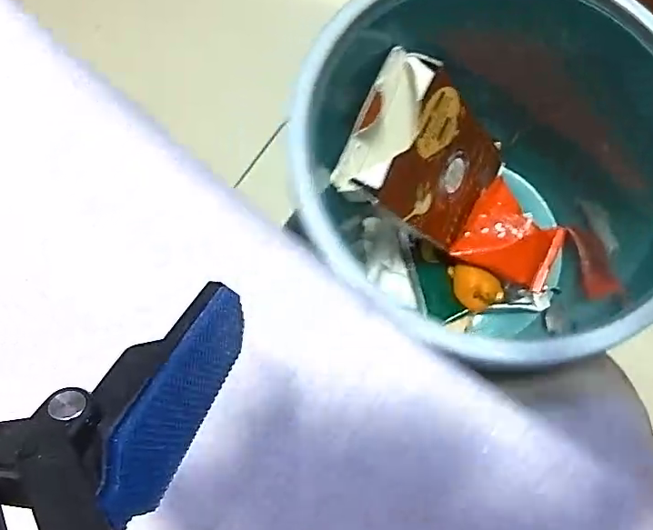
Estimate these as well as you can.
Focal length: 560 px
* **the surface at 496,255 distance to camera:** 17.0 in
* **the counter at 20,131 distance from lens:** 8.9 in
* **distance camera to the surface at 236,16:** 31.5 in
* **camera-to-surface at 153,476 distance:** 3.4 in
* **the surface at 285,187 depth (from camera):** 28.3 in
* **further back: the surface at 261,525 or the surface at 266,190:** the surface at 266,190
